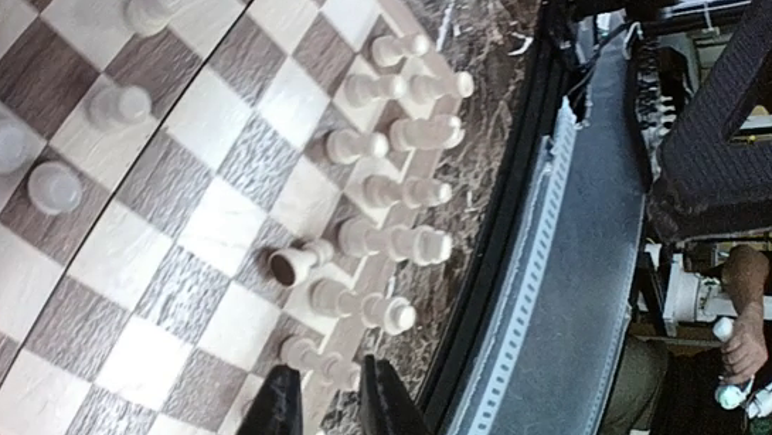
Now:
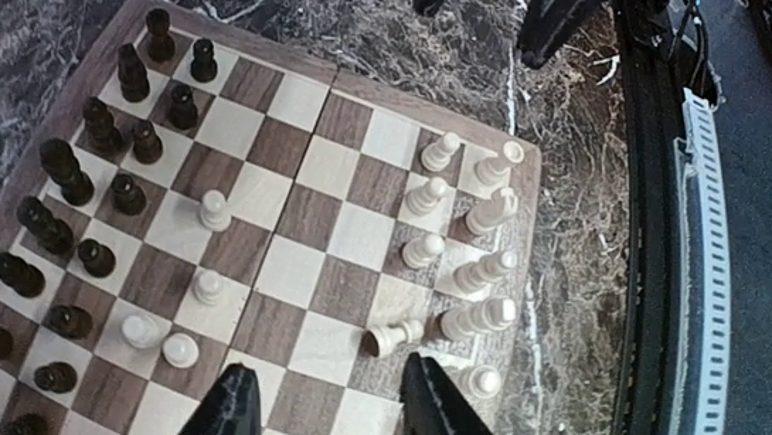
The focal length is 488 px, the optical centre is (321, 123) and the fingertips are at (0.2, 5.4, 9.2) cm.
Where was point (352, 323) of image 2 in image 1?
[258, 204]
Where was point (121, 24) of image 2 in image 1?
out of view
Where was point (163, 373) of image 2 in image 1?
[18, 214]
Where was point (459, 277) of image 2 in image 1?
[370, 188]
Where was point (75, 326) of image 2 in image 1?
out of view
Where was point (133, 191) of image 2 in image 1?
out of view
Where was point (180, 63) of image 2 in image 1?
out of view
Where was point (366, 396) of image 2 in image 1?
[249, 294]
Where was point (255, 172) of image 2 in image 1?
out of view
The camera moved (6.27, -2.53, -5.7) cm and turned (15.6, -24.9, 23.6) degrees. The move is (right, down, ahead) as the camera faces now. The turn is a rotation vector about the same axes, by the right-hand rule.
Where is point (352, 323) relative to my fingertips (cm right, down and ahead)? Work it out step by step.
Same point in image 1: (258, 204)
Lens distortion: small
Without the rotation = (258, 204) rotated by (-15.6, 24.9, -23.6) degrees = (550, 332)
Shift in x = 550 - 352 = 198 px
Pixels from centre = 550 - 321 = 229 px
Depth = (focal length * move right - pixels from centre * move ahead) / shift = (488 * 6.27 - 229 * (-5.7)) / 198 = (3059.76 - (-1305.3)) / 198 = 4365.06 / 198 = 22.0 cm
Right of the camera: about 1.5 cm
Down from the camera: about 9.6 cm
Offset = (right, down, depth) - fingertips = (1.5, 9.6, 22.0) - (0.2, 5.4, 9.2) = (1.3, 4.2, 12.8) cm
Between the fingers? no
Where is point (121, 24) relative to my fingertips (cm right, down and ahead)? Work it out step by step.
Same point in image 1: out of view, so can't triangulate
Depth by eye: about 28.2 cm
Right of the camera: about -12.5 cm
Down from the camera: about -6.2 cm
Offset = (right, down, depth) - fingertips = (-12.5, -6.2, 28.2) - (0.2, 5.4, 9.2) = (-12.7, -11.6, 19.0) cm
Between the fingers? no
